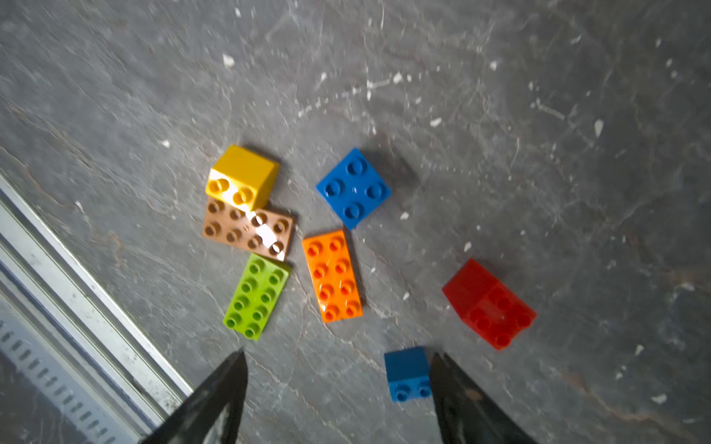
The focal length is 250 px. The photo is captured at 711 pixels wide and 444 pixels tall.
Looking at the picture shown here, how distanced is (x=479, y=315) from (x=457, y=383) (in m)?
0.089

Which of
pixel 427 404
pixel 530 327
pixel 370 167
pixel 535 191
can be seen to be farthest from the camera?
pixel 427 404

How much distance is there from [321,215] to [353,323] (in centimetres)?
8.7

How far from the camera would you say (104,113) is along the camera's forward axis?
0.183 meters

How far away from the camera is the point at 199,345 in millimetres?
218

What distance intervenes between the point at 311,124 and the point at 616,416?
0.322 metres

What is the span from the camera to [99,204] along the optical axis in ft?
0.651

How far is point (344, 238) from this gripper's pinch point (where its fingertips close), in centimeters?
9.3

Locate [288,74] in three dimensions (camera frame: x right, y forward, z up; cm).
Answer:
(-3.6, 16.8, 9.3)

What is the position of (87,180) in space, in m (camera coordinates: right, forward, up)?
(-0.199, 0.195, 0.031)

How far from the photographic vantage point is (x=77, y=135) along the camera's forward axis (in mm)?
188

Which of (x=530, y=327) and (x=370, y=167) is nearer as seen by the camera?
(x=370, y=167)

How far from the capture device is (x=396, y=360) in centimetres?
19.5

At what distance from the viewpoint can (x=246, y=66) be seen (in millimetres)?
169

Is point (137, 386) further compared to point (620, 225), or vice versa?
point (137, 386)

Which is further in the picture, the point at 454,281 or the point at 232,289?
the point at 232,289

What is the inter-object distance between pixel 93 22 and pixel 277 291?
216 millimetres

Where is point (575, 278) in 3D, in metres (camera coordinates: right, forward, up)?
(0.170, 0.181, -0.037)

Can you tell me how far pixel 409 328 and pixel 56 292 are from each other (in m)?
0.306

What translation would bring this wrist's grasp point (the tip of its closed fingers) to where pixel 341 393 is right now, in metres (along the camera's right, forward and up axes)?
(-0.001, 0.122, -0.088)

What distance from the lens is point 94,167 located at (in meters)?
0.192

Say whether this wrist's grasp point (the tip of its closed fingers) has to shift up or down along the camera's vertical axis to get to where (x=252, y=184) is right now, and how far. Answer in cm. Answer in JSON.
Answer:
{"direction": "up", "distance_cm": 7.3}

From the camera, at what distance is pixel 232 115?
176 millimetres

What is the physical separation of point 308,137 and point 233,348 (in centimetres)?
17.8

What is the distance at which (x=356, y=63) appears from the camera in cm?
16.3

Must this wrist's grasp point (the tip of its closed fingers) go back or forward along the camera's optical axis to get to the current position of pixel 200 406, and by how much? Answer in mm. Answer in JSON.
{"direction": "back", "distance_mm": 28}

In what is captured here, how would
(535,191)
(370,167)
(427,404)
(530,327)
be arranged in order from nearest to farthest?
1. (370,167)
2. (535,191)
3. (530,327)
4. (427,404)
